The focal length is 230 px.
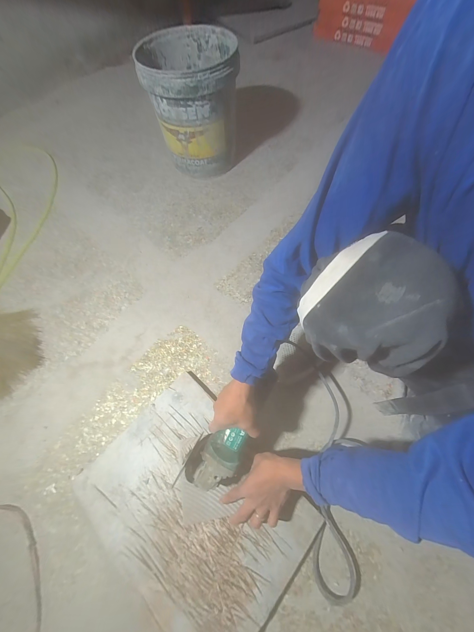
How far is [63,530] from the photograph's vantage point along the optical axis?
1.566ft

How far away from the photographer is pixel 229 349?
24.47 inches

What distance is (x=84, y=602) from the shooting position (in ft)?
1.42

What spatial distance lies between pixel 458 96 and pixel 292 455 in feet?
1.92

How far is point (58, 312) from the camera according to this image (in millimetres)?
699

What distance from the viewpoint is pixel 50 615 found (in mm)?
427

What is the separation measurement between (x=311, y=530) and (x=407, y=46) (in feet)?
2.13

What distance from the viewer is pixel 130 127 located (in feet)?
3.43

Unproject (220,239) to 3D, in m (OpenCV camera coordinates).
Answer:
(-0.057, -0.262, 0.793)

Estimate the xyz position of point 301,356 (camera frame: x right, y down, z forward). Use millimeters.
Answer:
(156, 97, 556)

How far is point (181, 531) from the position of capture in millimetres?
451

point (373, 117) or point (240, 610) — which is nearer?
point (373, 117)

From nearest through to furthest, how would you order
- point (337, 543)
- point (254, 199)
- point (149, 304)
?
point (337, 543)
point (149, 304)
point (254, 199)

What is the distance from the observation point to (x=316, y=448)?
513mm

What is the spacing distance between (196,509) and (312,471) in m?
0.26

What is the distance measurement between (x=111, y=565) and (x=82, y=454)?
0.22 m

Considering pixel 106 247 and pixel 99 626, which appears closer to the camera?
pixel 99 626

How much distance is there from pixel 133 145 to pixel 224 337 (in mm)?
913

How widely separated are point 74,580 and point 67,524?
0.305ft

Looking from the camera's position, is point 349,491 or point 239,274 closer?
point 349,491

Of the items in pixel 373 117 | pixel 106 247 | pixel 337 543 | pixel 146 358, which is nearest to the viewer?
pixel 373 117

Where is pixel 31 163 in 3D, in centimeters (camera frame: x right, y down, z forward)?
(-85.9, -64.0, 96.2)

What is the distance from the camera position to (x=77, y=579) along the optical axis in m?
0.45
